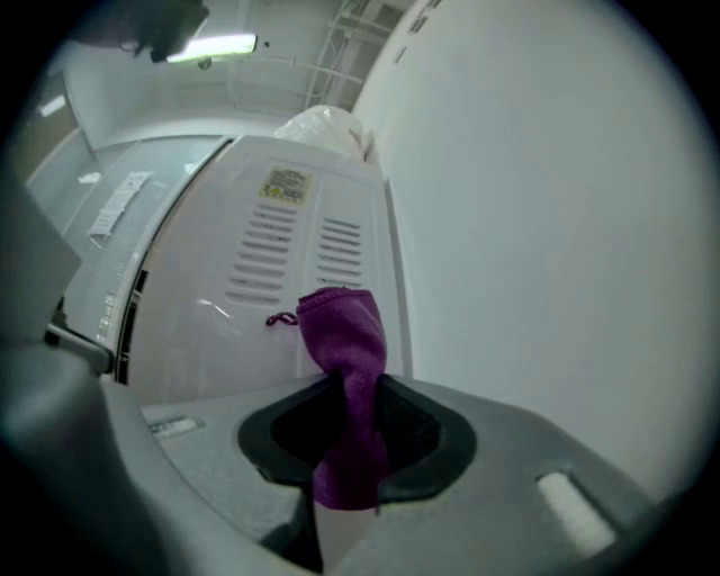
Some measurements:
- How far back from the lens is the point at (309, 381)? Use inches. No need to be exact.
= 3
- what is distance between the point at (452, 331) and the point at (309, 381)
Use inches. No need to be exact.
= 5
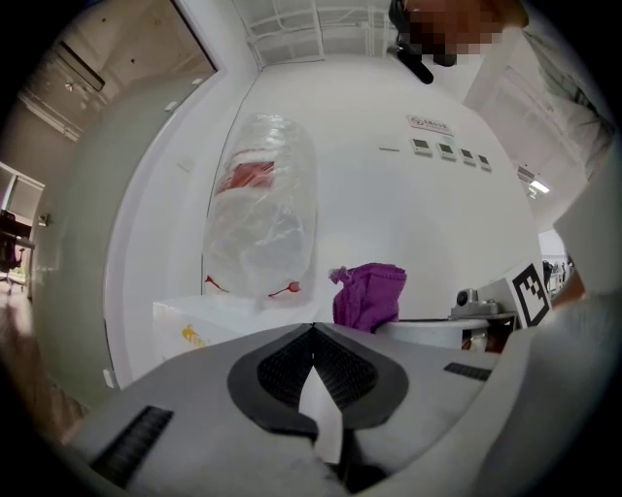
- How far back from the lens is the point at (299, 243)? Use inches. No need to be exact.
= 9
- what is distance between the point at (293, 157) and the point at (299, 243)
Use inches. No need to be exact.
= 7
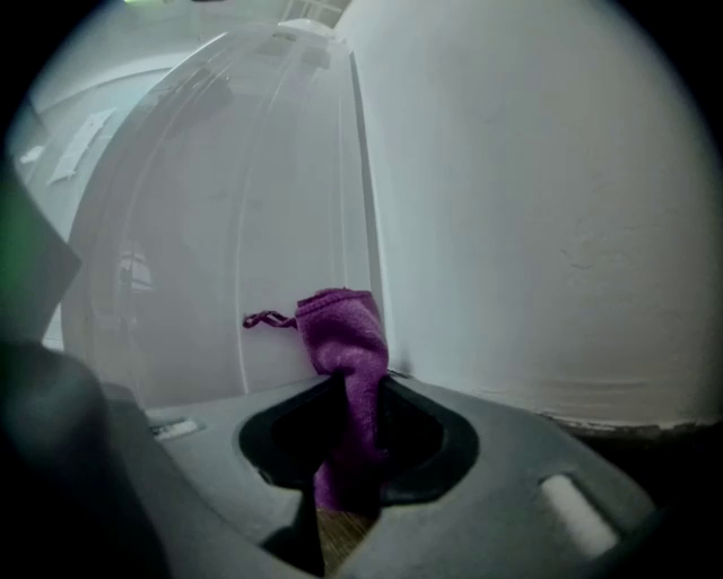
- How far back from the lens is the point at (355, 371)? Use inches. No need to be exact.
= 4
- what is distance between the point at (319, 253) and the point at (374, 359)
Use inches. No need to be exact.
= 3
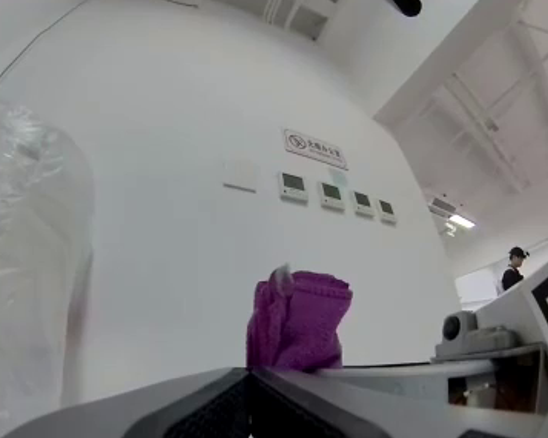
- How far back from the lens is the point at (60, 175)? Use inches. No need to be exact.
= 8
- what is distance between the point at (155, 341) and the point at (129, 282)
Use inches. No need to be exact.
= 5
